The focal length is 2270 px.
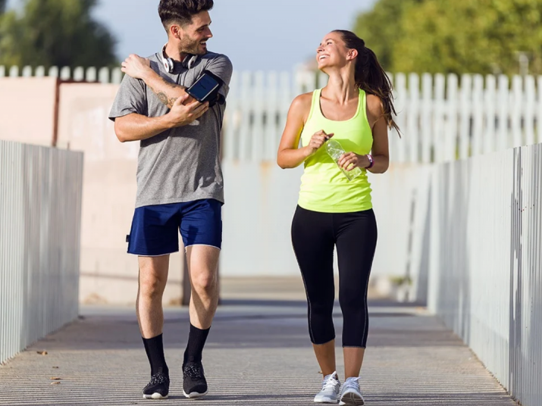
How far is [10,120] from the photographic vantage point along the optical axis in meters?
24.0

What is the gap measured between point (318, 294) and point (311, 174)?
60 centimetres

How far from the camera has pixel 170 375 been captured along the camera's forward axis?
13250mm

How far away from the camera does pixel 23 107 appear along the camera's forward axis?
78.7 feet

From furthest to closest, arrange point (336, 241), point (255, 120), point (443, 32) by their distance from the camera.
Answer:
1. point (443, 32)
2. point (255, 120)
3. point (336, 241)

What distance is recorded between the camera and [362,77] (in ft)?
37.3

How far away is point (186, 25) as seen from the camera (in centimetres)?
1117

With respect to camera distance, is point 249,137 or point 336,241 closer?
point 336,241

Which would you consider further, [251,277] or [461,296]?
[251,277]

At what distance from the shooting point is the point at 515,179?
12.2 metres

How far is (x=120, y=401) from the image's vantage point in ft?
36.9

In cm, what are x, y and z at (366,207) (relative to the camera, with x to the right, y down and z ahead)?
(46, 2, 1095)

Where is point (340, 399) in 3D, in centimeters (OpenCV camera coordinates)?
(33, 93, 1070)

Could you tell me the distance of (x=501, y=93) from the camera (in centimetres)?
3372

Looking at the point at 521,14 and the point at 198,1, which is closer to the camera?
the point at 198,1

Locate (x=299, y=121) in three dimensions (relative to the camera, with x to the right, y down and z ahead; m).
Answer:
(0.14, -0.40, 11.17)

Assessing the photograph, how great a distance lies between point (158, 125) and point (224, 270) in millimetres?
23006

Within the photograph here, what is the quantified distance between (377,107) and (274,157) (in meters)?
22.4

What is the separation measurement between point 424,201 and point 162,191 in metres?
15.5

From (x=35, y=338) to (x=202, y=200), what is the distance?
5377 mm

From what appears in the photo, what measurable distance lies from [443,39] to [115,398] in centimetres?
5969

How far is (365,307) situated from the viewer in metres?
10.9

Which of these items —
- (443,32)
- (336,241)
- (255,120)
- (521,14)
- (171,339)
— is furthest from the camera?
(443,32)
